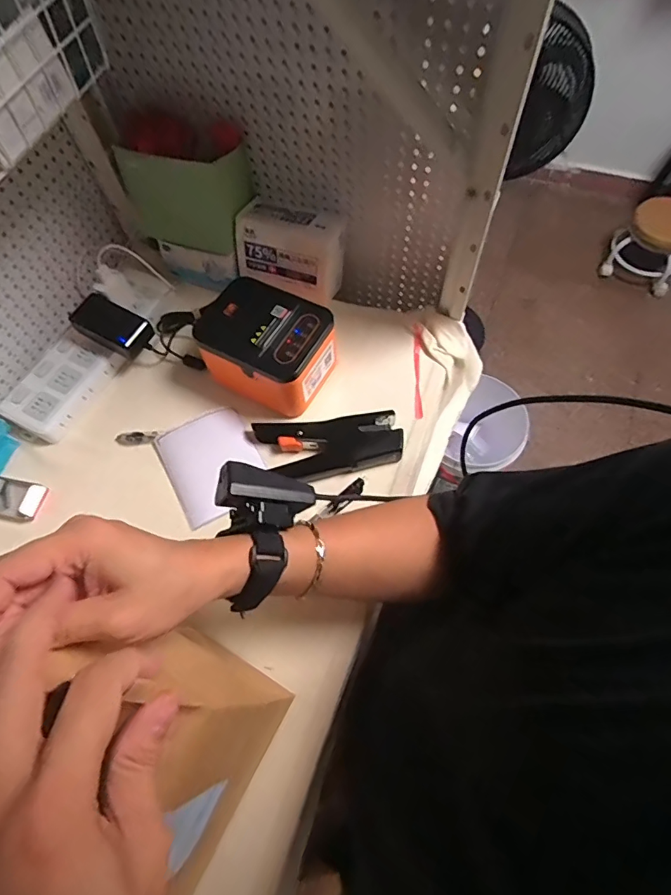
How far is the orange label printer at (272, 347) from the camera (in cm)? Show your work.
Edges: (200, 310), (329, 376)
True span ≈ 17.5 cm
Span in pixels = √((329 - 200)² + (376 - 310)²) = 145 px
Focal length ≈ 470 px
Depth = focal length × true span / span in pixels = 470 × 17.5 / 145 = 56.7 cm
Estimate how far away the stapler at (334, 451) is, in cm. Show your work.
Edges: (258, 443), (402, 430)
True span ≈ 16.8 cm
Span in pixels = √((402 - 258)² + (443 - 430)²) = 145 px
Depth = focal length × true span / span in pixels = 470 × 16.8 / 145 = 54.5 cm
